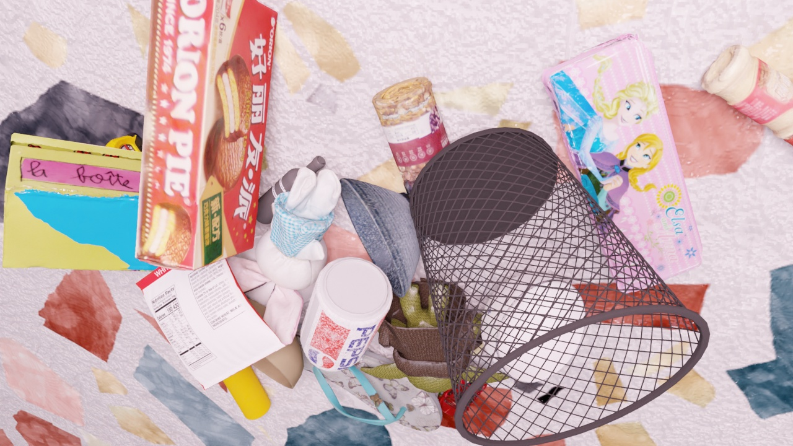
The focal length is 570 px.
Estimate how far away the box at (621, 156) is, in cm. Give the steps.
Endpoints: (590, 48), (670, 276)
True size ≈ 21.7 cm
Apparent size = √((670 - 590)² + (276 - 48)²) = 242 px
Depth = focal length · true size / apparent size = 570 · 21.7 / 242 = 51.1 cm
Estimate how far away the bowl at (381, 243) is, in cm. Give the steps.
Endpoints: (351, 179), (403, 295)
True size ≈ 13.2 cm
Apparent size = √((403 - 351)² + (295 - 179)²) = 127 px
Depth = focal length · true size / apparent size = 570 · 13.2 / 127 = 59.2 cm
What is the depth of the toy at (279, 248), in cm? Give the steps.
Endpoints: (329, 169), (266, 323)
True size ≈ 18.2 cm
Apparent size = √((329 - 266)² + (323 - 169)²) = 166 px
Depth = focal length · true size / apparent size = 570 · 18.2 / 166 = 62.5 cm
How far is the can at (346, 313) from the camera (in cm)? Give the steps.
Endpoints: (365, 260), (326, 370)
True size ≈ 12.5 cm
Apparent size = √((365 - 326)² + (370 - 260)²) = 117 px
Depth = focal length · true size / apparent size = 570 · 12.5 / 117 = 60.9 cm
